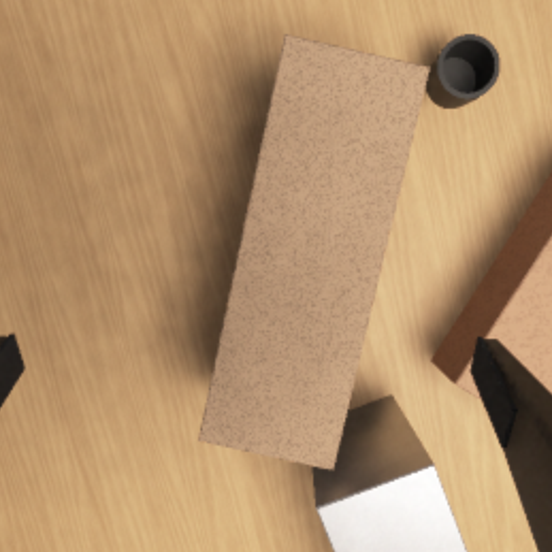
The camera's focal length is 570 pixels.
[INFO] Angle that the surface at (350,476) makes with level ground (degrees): 90
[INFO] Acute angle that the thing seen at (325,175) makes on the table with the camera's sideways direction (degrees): 78
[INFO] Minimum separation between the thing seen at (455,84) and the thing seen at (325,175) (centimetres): 2
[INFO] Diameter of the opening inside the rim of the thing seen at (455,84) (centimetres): 3
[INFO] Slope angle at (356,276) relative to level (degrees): 0
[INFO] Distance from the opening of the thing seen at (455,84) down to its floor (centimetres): 3
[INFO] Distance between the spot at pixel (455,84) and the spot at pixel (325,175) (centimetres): 13
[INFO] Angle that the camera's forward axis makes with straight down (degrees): 5
